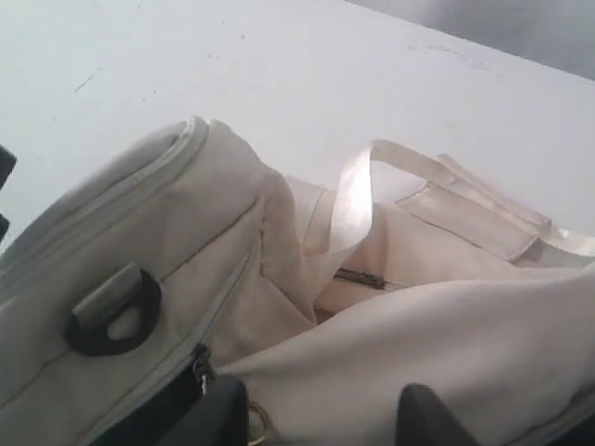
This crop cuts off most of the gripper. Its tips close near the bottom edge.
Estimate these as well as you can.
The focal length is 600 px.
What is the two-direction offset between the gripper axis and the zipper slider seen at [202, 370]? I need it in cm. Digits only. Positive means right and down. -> (-6.1, 8.7)
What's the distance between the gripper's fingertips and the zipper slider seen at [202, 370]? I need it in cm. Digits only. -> 20.2
